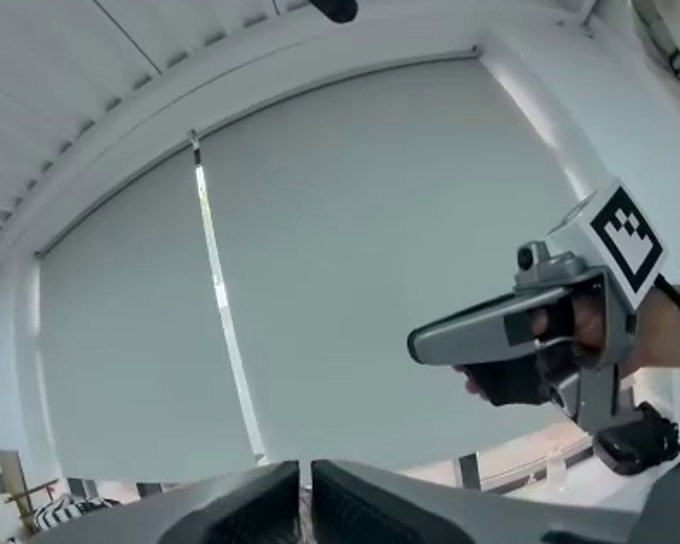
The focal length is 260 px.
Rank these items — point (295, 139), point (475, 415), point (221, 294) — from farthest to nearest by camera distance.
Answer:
1. point (295, 139)
2. point (221, 294)
3. point (475, 415)

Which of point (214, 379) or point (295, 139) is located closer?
point (214, 379)

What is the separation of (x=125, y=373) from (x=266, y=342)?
89.8cm

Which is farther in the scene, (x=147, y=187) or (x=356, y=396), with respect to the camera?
(x=147, y=187)

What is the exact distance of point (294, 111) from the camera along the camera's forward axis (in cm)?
140.5

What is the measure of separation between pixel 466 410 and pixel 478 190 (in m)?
0.959

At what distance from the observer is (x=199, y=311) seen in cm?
112.5

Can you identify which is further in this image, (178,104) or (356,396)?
(178,104)

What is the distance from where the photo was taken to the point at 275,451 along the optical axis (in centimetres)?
91.2

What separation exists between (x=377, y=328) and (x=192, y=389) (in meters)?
0.903

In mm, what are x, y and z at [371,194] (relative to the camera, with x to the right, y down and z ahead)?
(147, -354, 1215)

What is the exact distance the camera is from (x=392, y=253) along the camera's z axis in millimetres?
1127

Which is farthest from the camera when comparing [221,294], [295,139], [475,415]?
[295,139]

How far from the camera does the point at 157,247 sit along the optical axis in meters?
1.259

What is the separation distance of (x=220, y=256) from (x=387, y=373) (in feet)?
3.075

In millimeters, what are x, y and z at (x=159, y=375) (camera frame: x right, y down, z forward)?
(-910, 492, 1050)

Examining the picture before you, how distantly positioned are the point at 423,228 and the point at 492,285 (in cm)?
37.4

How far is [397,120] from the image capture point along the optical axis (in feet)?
4.362

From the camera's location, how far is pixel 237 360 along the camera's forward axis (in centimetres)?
104.0

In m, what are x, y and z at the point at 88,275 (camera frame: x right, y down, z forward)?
(-1.643, -0.071, 1.290)

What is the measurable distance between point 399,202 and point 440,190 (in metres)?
0.203

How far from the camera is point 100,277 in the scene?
1.269 meters

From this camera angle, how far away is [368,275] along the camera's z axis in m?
1.107
